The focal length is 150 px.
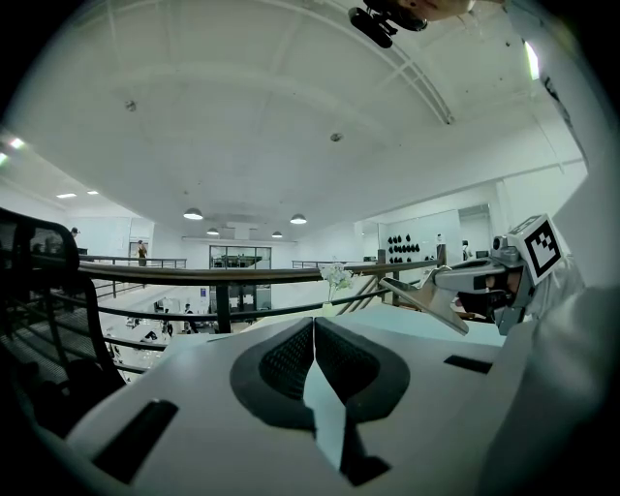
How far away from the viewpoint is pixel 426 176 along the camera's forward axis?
2.358 meters

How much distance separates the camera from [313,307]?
2.804 feet

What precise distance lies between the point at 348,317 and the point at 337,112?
2.914 meters

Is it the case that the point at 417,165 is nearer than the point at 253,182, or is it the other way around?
the point at 417,165

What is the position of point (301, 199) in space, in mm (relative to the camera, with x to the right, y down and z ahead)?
(-279, -1537, 4734)

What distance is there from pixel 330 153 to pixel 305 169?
752 millimetres

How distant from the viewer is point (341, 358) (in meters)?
0.073

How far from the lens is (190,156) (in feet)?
7.551

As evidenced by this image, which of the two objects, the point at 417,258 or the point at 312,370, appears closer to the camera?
the point at 312,370

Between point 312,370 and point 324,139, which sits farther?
point 324,139

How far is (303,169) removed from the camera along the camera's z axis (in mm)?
3403

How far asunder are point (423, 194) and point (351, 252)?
2.502m

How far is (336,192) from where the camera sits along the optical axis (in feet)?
14.416

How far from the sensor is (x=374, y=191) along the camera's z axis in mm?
3427

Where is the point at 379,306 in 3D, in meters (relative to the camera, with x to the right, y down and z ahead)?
(0.468, 0.418, 0.896)

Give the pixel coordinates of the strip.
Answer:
(428, 299)

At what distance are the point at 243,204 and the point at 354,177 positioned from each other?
3721 mm

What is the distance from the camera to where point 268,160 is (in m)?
3.038
